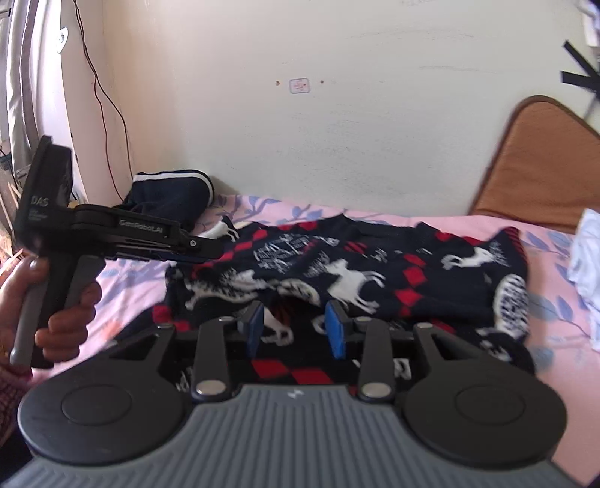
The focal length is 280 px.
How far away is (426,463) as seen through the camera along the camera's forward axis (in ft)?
0.117

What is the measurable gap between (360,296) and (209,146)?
431mm

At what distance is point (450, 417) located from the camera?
4.5 cm

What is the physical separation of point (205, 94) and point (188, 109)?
0.059 m

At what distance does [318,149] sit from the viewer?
0.385m

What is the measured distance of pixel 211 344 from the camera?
78 mm

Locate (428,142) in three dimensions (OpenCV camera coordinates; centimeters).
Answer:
(15.8, -14.3, 30.8)

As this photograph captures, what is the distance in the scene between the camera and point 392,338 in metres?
0.086

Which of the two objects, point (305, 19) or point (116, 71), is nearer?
point (305, 19)

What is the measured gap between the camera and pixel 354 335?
95 millimetres

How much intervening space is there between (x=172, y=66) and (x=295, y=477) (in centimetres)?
67.9

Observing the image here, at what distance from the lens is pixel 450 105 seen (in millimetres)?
278

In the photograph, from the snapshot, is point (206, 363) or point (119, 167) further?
point (119, 167)

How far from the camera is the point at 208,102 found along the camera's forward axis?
0.455 m

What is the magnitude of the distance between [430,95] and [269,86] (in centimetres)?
25.0

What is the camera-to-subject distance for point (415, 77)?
0.943ft

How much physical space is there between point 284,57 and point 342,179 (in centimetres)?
22.2

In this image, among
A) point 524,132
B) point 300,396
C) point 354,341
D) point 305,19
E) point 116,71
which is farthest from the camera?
point 116,71

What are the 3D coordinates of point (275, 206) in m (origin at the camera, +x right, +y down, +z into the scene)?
(-0.045, -0.079, 0.447)

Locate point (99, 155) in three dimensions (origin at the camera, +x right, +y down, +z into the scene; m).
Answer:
(-0.597, -0.291, 0.621)

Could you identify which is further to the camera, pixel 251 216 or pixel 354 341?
pixel 251 216

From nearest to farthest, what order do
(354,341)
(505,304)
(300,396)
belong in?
(300,396) → (354,341) → (505,304)

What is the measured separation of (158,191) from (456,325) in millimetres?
542
